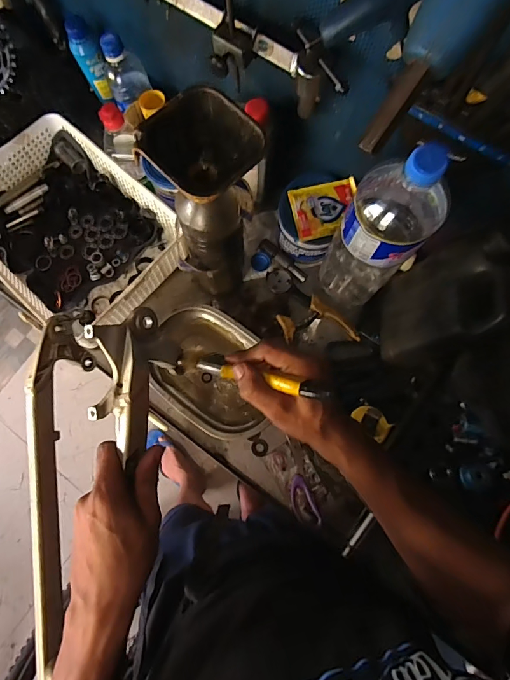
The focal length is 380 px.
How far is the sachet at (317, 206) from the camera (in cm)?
54.3
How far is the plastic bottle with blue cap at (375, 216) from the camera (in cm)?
46.6
